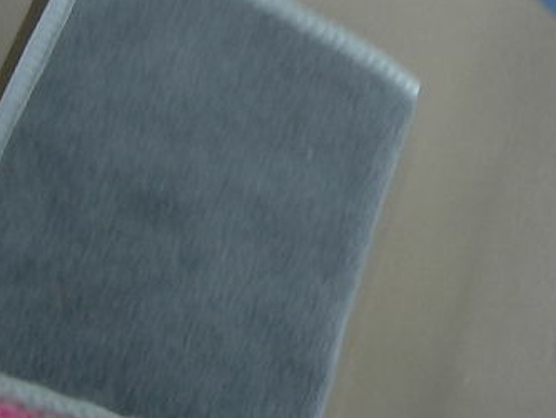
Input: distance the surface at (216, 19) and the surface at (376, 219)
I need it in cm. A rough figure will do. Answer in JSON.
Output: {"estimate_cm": 9}
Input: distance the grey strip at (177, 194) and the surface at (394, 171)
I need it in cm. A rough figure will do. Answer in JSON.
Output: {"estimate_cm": 9}
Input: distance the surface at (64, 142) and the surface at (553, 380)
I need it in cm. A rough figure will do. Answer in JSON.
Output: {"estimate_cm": 24}
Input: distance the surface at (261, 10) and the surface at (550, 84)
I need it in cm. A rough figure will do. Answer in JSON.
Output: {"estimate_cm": 15}
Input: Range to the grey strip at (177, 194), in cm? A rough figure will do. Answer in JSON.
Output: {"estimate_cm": 23}
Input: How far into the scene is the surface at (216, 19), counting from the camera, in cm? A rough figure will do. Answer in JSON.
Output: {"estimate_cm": 23}
